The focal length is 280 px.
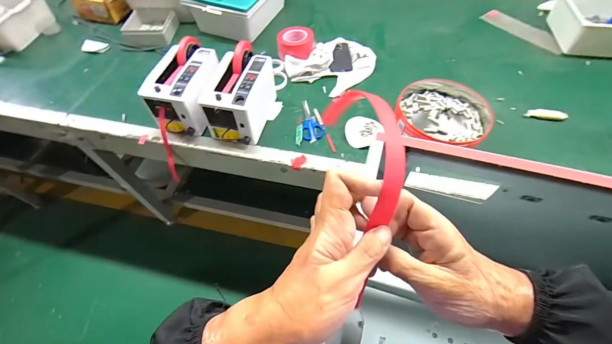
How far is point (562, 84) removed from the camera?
2.777 feet

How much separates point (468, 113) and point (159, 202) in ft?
4.339

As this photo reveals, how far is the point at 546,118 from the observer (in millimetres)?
775

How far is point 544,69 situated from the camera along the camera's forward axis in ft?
2.839

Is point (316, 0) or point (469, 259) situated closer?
point (469, 259)

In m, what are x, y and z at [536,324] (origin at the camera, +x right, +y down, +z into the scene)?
(0.164, 0.109, 0.198)

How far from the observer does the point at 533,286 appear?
8.21 inches

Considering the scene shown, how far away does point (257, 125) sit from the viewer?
768 millimetres

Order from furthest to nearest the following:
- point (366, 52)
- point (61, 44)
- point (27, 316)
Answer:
point (27, 316)
point (61, 44)
point (366, 52)

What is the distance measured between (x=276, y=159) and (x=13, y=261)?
138.2 centimetres

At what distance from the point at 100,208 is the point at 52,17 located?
2.961 feet

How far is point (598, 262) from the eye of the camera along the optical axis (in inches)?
20.24

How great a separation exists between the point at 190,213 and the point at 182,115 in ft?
2.903

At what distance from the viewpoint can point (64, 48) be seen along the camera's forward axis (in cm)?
103.7

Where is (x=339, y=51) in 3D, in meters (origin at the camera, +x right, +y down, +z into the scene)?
(0.114, -0.407, 0.937)

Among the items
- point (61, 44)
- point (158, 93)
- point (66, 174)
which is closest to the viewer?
point (158, 93)

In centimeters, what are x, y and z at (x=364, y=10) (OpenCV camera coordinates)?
(23.6, -65.2, 111.8)

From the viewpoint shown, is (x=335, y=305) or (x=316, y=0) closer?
(x=335, y=305)

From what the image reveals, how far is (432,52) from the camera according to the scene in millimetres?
1022

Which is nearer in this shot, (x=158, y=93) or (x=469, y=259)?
(x=469, y=259)

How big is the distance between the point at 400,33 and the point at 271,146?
713 millimetres

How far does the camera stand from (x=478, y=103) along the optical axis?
0.805 meters

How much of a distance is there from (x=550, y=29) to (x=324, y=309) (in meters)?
1.266
